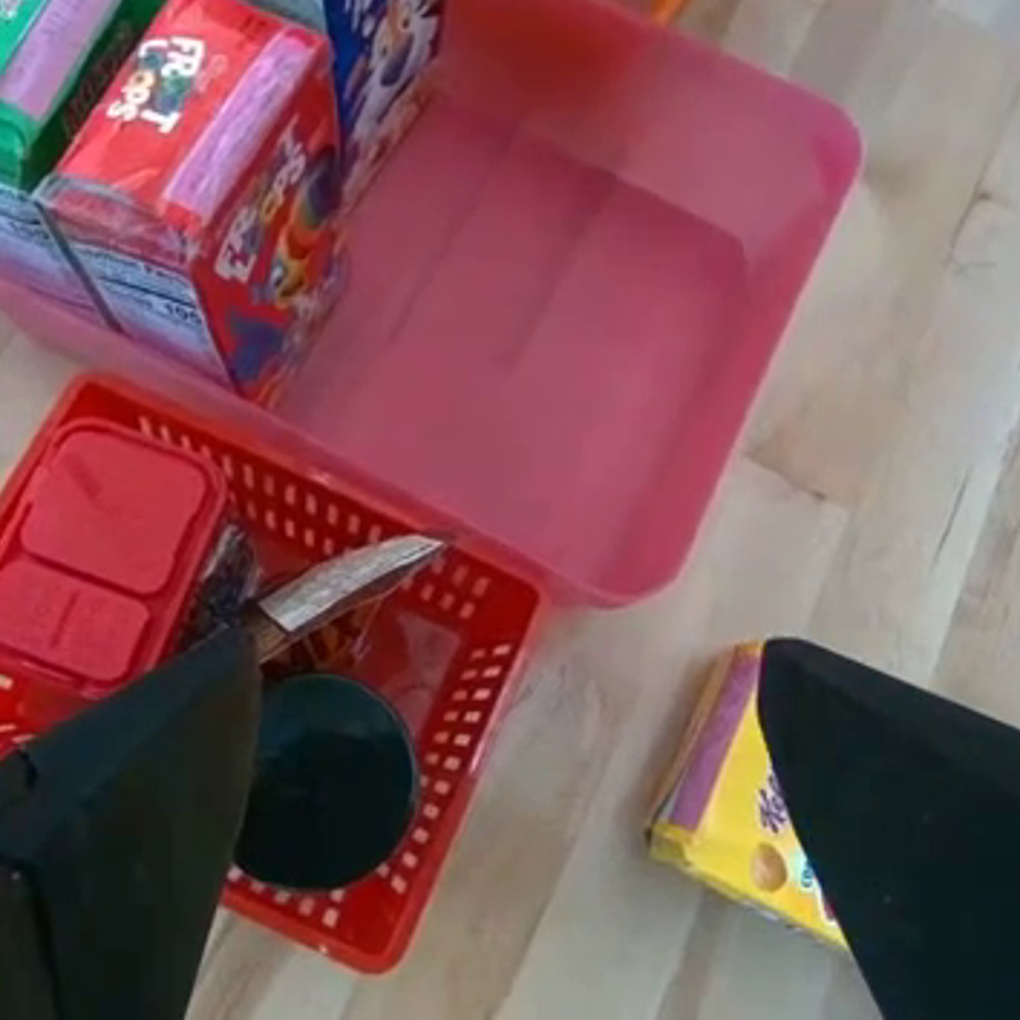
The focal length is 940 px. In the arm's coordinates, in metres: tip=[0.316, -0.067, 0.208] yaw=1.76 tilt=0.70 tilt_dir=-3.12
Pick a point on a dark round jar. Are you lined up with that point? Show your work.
Dark round jar: pixel (321, 776)
Going straight down, the gripper lands at: (418, 744)
Offset right in the picture ≈ -0.020 m
Offset up in the picture ≈ -0.006 m
Picture right, in the arm's axes = (cos(yaw), sin(yaw)) = (cos(1.76), sin(1.76)) = (-0.188, 0.982)
Picture up, in the arm's axes = (-sin(yaw), cos(yaw)) = (-0.982, -0.188)
Move = offset right * picture right + offset up * picture up = -0.020 * (-0.188, 0.982) + (-0.006) * (-0.982, -0.188) = (0.010, -0.019) m
New position = tip + move = (0.316, -0.067) + (0.010, -0.019) = (0.326, -0.086) m
Length of the move = sqrt(0.010^2 + (-0.019)^2) = 0.021 m
Lined up (within 0.02 m)? 0.021 >= 0.02, so no
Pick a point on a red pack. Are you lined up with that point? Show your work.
Red pack: pixel (90, 554)
Going straight down, the gripper lands at: (418, 744)
Offset right in the picture ≈ -0.077 m
Offset up in the picture ≈ 0.046 m
Picture right, in the arm's axes = (cos(yaw), sin(yaw)) = (cos(1.76), sin(1.76)) = (-0.188, 0.982)
Picture up, in the arm's axes = (-sin(yaw), cos(yaw)) = (-0.982, -0.188)
Move = offset right * picture right + offset up * picture up = -0.077 * (-0.188, 0.982) + 0.046 * (-0.982, -0.188) = (-0.031, -0.084) m
New position = tip + move = (0.316, -0.067) + (-0.031, -0.084) = (0.285, -0.151) m
Length of the move = sqrt((-0.031)^2 + (-0.084)^2) = 0.090 m
Lined up (within 0.02 m)? 0.090 >= 0.02, so no
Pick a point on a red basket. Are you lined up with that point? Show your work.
Red basket: pixel (450, 600)
Going straight down, the gripper lands at: (418, 744)
Offset right in the picture ≈ 0.021 m
Offset up in the picture ≈ 0.053 m
Picture right, in the arm's axes = (cos(yaw), sin(yaw)) = (cos(1.76), sin(1.76)) = (-0.188, 0.982)
Picture up, in the arm's axes = (-sin(yaw), cos(yaw)) = (-0.982, -0.188)
Move = offset right * picture right + offset up * picture up = 0.021 * (-0.188, 0.982) + 0.053 * (-0.982, -0.188) = (-0.056, 0.011) m
New position = tip + move = (0.316, -0.067) + (-0.056, 0.011) = (0.260, -0.056) m
Length of the move = sqrt((-0.056)^2 + 0.011^2) = 0.057 m
Lined up (within 0.02 m)? 0.057 >= 0.02, so no
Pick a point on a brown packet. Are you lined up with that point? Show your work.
Brown packet: pixel (338, 586)
Going straight down, the gripper lands at: (418, 744)
Offset right in the picture ≈ -0.017 m
Offset up in the picture ≈ 0.036 m
Picture right, in the arm's axes = (cos(yaw), sin(yaw)) = (cos(1.76), sin(1.76)) = (-0.188, 0.982)
Picture up, in the arm's axes = (-sin(yaw), cos(yaw)) = (-0.982, -0.188)
Move = offset right * picture right + offset up * picture up = -0.017 * (-0.188, 0.982) + 0.036 * (-0.982, -0.188) = (-0.032, -0.023) m
New position = tip + move = (0.316, -0.067) + (-0.032, -0.023) = (0.284, -0.090) m
Length of the move = sqrt((-0.032)^2 + (-0.023)^2) = 0.039 m
Lined up (within 0.02 m)? 0.039 >= 0.02, so no
